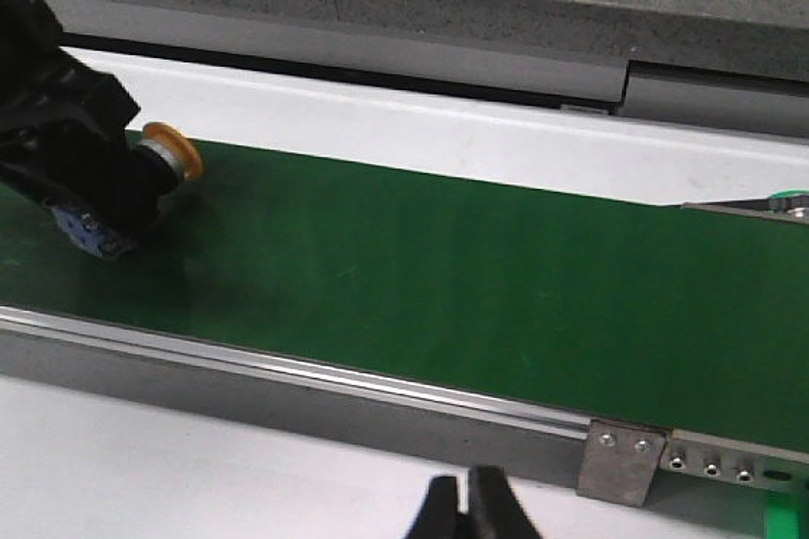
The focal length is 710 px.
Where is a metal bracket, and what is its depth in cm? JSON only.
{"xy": [620, 451], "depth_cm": 32.3}
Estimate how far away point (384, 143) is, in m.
0.549
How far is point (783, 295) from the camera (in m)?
0.359
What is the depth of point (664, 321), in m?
0.350
